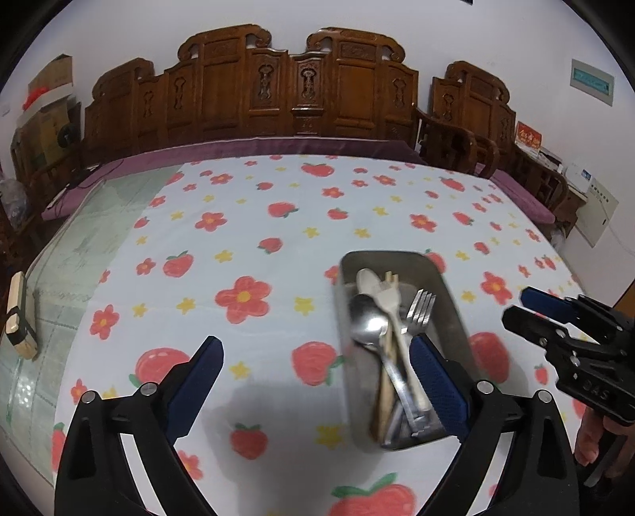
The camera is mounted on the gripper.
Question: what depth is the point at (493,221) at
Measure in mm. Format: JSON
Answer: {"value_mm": 469}

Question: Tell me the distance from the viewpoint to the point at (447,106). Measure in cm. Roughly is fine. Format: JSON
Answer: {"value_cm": 103}

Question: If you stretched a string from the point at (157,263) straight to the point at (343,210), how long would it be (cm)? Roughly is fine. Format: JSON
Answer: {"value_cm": 33}

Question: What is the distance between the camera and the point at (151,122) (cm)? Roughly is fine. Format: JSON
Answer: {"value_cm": 96}

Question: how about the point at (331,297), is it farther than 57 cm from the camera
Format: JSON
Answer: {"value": false}

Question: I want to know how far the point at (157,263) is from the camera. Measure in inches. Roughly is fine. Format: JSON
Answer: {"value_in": 12}

